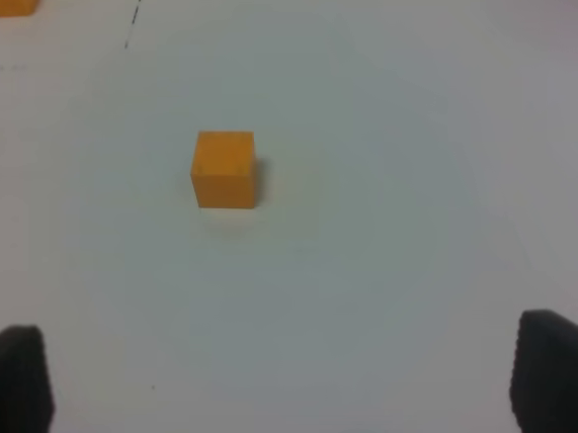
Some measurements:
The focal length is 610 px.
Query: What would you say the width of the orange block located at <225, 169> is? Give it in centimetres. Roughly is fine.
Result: 5 centimetres
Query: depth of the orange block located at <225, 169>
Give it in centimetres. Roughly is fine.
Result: 41 centimetres
